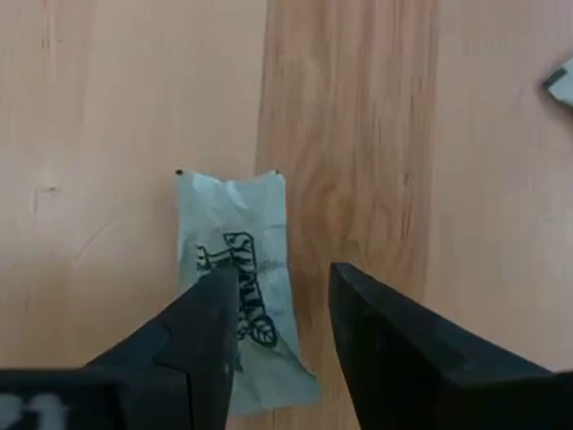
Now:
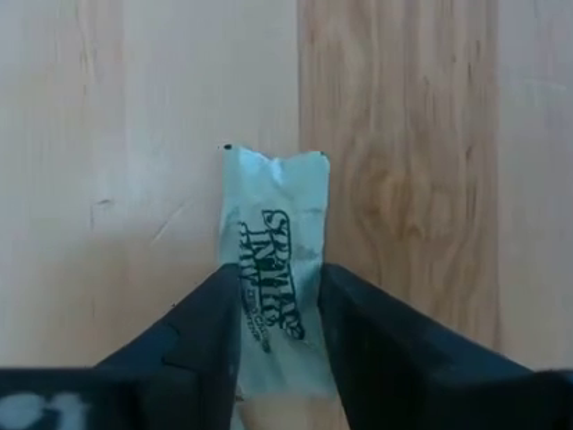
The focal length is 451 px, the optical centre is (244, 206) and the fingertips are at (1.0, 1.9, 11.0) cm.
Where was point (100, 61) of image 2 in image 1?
[62, 55]
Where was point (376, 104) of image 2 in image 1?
[330, 120]
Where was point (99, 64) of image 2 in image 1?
[60, 58]
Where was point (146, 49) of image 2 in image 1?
[111, 46]
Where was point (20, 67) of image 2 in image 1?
out of view
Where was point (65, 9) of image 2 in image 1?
out of view
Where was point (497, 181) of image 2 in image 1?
[428, 203]
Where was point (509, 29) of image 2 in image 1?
[447, 73]
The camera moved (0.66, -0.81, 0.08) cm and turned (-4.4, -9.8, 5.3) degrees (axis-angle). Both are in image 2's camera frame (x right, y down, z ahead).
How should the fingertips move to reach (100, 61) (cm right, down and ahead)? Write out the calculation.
Match in image 1: (62, 55)
Lens distortion: small
Corrected for the turn = (62, 55) rotated by (4.4, 9.8, -5.3) degrees = (129, 39)
Parallax in x = 129 - 100 = 29 px
Pixels from centre = 129 - 244 = -115 px
Depth = (focal length · move right - pixels from centre · move ahead) / parallax = (451 · 0.66 - (-115) · 0.08) / 29 = (297.66 - (-9.2)) / 29 = 306.86 / 29 = 10.6 cm
Right of the camera = (x - centre x) · depth / focal length = (100 - 244) · 10.6 / 451 = -3.4 cm
Down from the camera = (y - centre y) · depth / focal length = (61 - 206) · 10.6 / 451 = -3.4 cm
From the fingertips = (right, down, depth) - fingertips = (-3.4, -3.4, 10.6) - (1.0, 1.9, 11.0) = (-4.4, -5.3, -0.4) cm
Would closing now pinch that exact spot? no
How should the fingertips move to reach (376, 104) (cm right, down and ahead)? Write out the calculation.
Match in image 1: (330, 120)
Lens distortion: small
Corrected for the turn = (330, 120) rotated by (4.4, 9.8, -5.3) degrees = (405, 66)
Parallax in y = 66 - 104 = -38 px
Pixels from centre = 66 - 206 = -140 px
Depth = (focal length · move down - pixels from centre · move ahead) / parallax = (451 · (-0.81) - (-140) · 0.08) / (-38) = (-365.31 - (-11.2)) / (-38) = -354.11 / (-38) = 9.3 cm
Right of the camera = (x - centre x) · depth / focal length = (376 - 244) · 9.3 / 451 = 2.7 cm
Down from the camera = (y - centre y) · depth / focal length = (104 - 206) · 9.3 / 451 = -2.1 cm
From the fingertips = (right, down, depth) - fingertips = (2.7, -2.1, 9.3) - (1.0, 1.9, 11.0) = (1.7, -4.0, -1.7) cm
Would closing now pinch that exact spot? no
